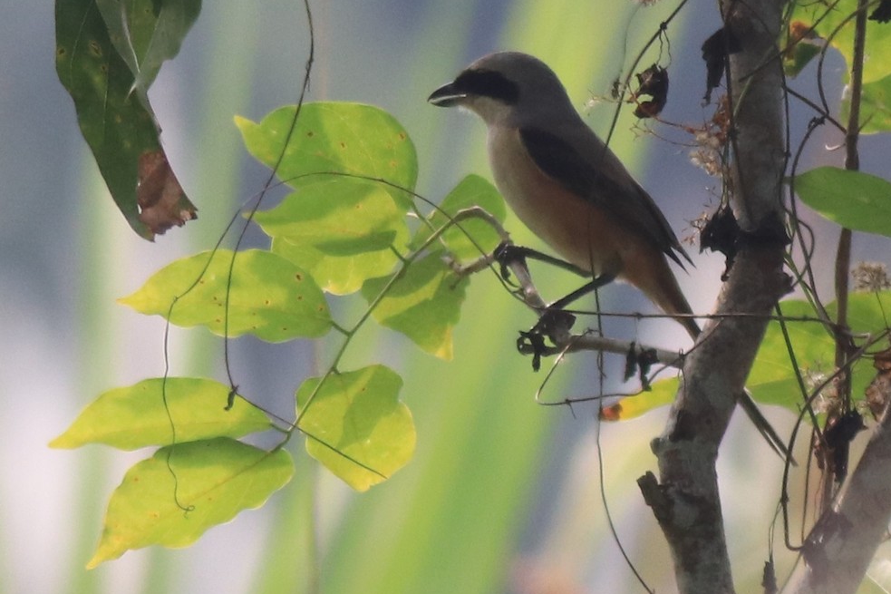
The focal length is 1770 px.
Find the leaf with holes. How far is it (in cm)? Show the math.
Location: (251, 297)
Edge pixels: (121, 298), (327, 305)
Size in pixels = √((327 - 121)² + (305 - 298)²) = 206 px
Actual size ≈ 7.9 cm
Distance = focal length · actual size / size in pixels = 1770 · 7.9 / 206 = 67.9 cm
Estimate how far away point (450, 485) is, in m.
0.885
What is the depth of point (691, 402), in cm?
64.7
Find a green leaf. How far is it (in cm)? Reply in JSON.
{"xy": [112, 106], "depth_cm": 63.9}
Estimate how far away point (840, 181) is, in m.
0.653
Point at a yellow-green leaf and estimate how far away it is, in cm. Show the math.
Location: (162, 414)
Edge pixels: (51, 441), (260, 411)
Size in pixels = √((260 - 51)² + (441 - 411)²) = 211 px
Actual size ≈ 7.9 cm
Distance = focal length · actual size / size in pixels = 1770 · 7.9 / 211 = 66.3 cm
